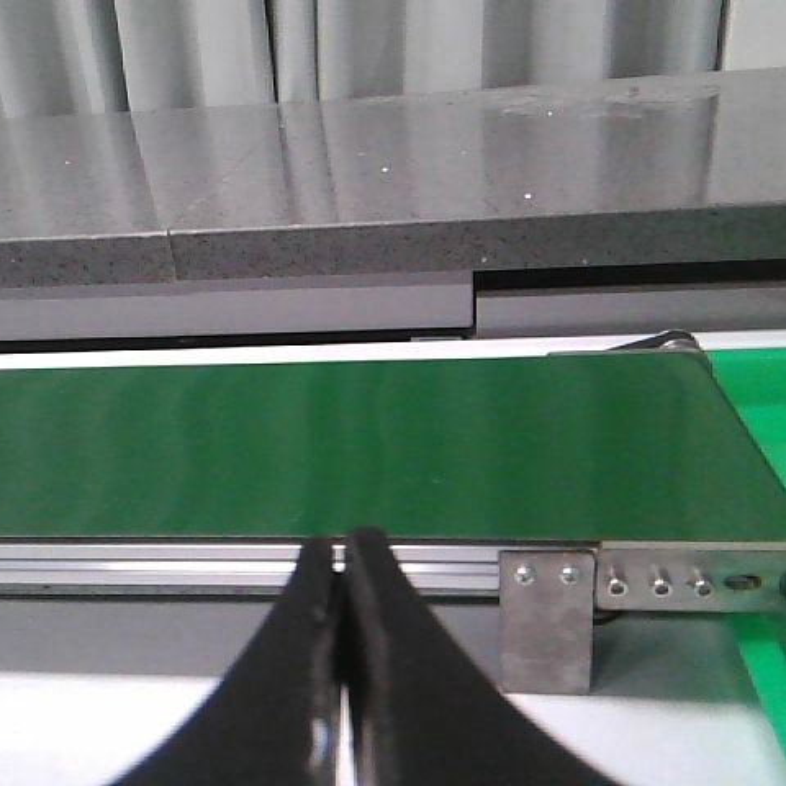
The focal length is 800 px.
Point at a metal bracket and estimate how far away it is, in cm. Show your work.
Pixel: (546, 582)
Edges: (501, 621), (591, 621)
Span in pixels = 591 - 501 = 90 px
Actual span ≈ 3.2 cm
Depth = focal length · actual span / span in pixels = 800 · 3.2 / 90 = 28.4 cm
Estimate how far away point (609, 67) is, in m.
1.08
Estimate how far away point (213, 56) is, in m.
1.13
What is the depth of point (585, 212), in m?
0.55
